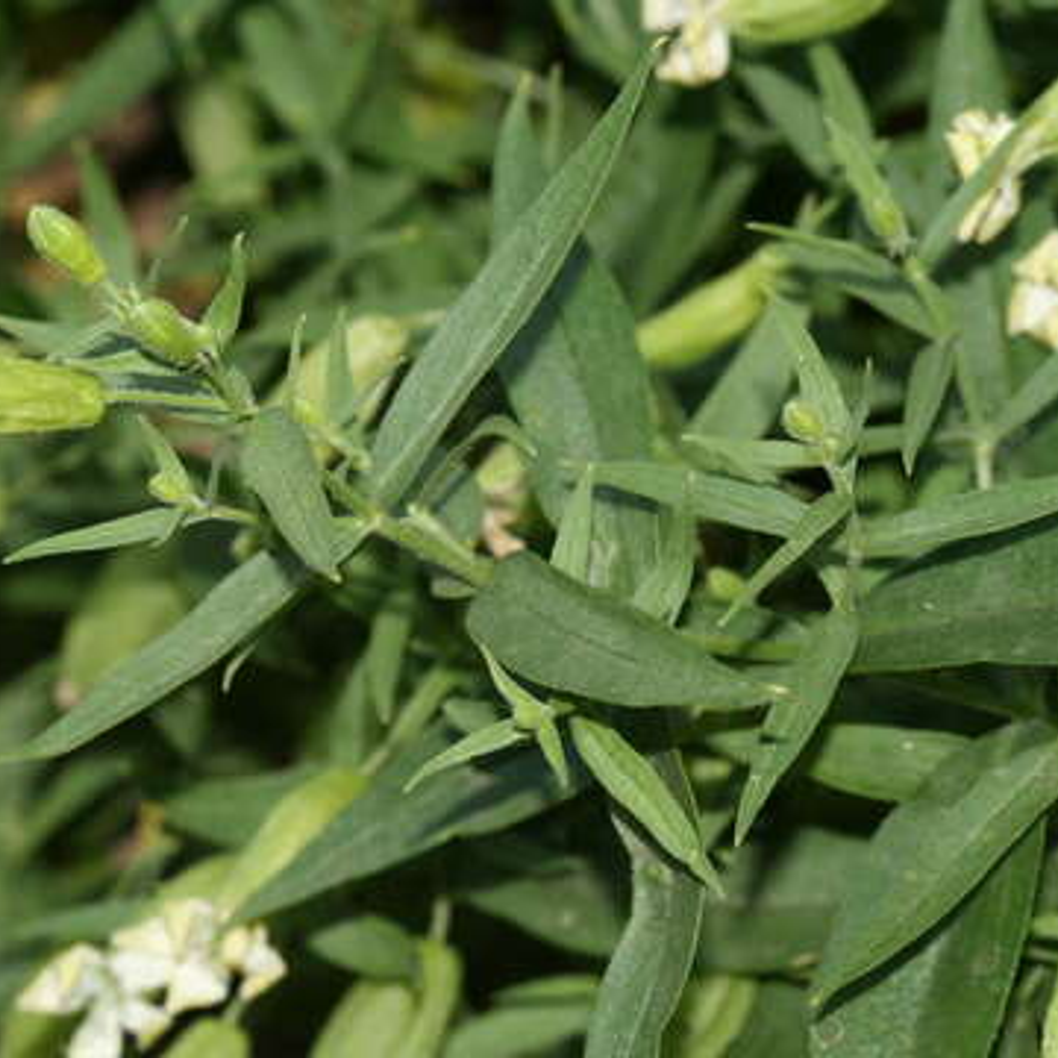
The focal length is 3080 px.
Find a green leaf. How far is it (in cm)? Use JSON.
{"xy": [495, 301], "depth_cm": 25.5}
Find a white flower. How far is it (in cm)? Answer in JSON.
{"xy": [971, 157], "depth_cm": 27.0}
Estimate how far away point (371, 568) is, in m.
0.288
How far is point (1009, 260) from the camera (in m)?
0.285
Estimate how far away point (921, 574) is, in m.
0.259
